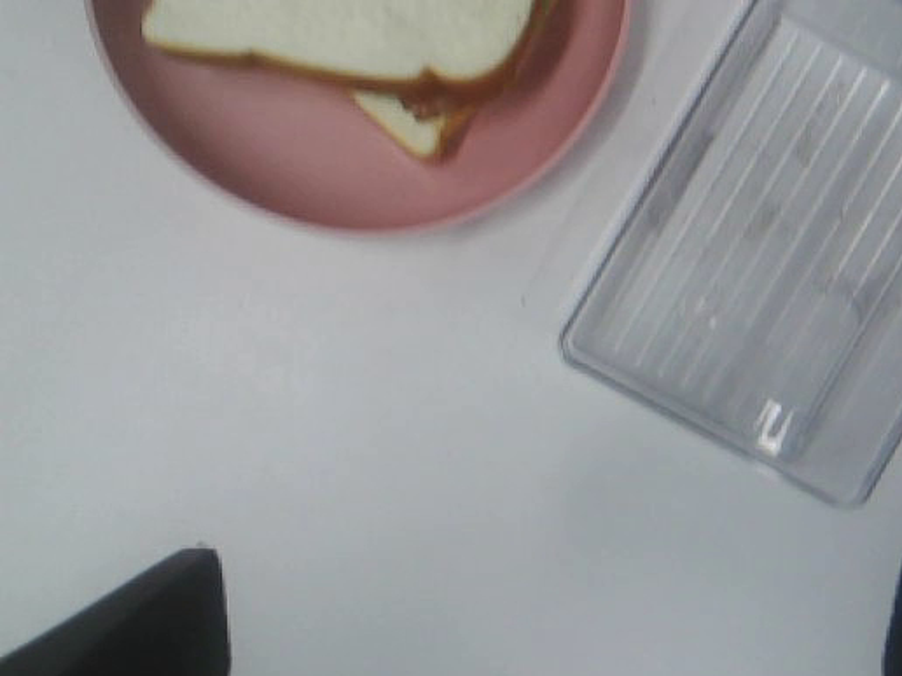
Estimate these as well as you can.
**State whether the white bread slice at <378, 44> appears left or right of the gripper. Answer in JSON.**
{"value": "left"}

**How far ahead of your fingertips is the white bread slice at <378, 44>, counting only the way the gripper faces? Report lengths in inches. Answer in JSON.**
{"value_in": 9.6}

